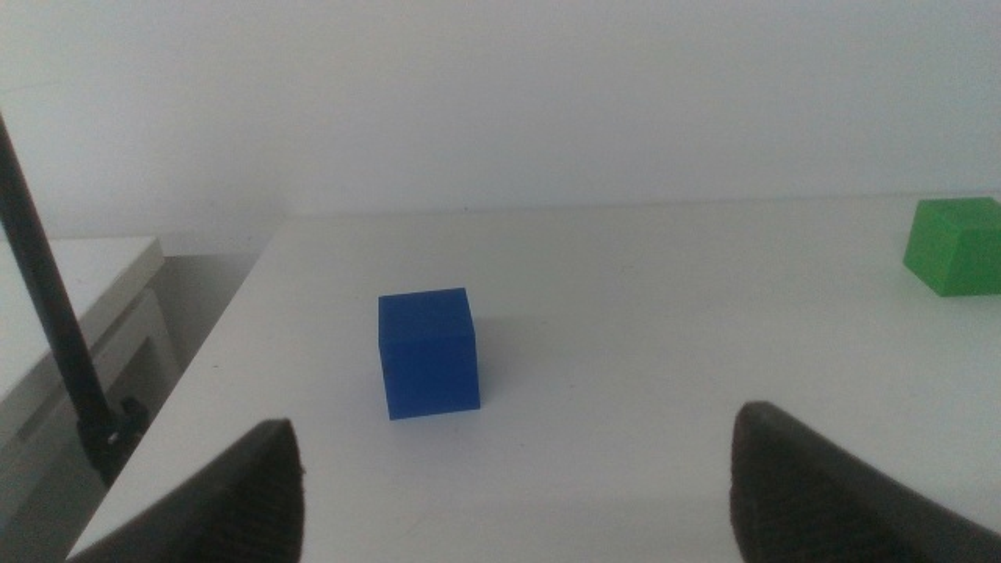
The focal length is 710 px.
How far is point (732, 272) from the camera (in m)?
0.515
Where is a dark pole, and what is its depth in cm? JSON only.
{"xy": [55, 299], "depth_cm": 43.3}
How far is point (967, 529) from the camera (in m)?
0.077
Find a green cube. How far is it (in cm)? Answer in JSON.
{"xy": [954, 246], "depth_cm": 45.6}
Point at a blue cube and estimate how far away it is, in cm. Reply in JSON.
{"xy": [426, 354], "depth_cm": 36.1}
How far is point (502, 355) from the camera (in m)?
0.435
